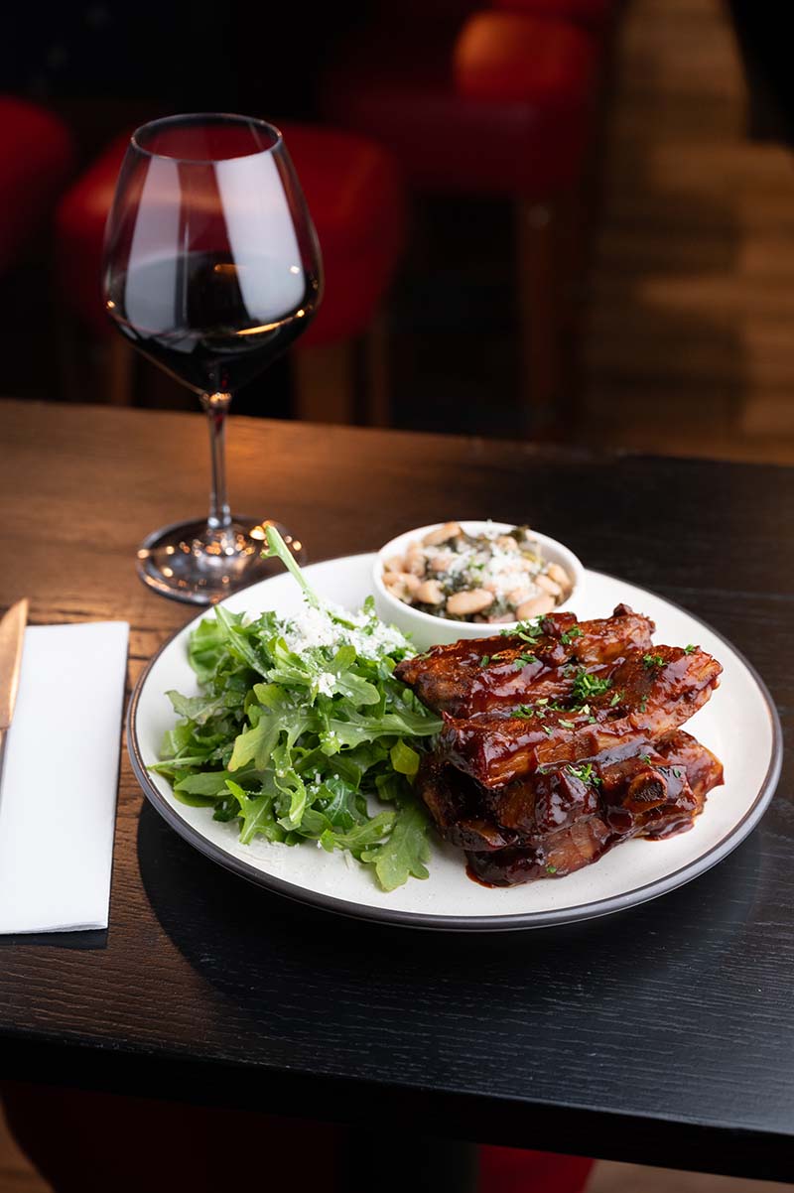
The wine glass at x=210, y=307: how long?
23.8cm

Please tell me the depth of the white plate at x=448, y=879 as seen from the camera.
85.1cm

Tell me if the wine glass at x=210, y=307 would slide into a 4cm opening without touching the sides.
No

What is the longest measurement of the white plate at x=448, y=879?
25.4cm

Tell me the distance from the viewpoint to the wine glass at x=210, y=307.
104.0cm

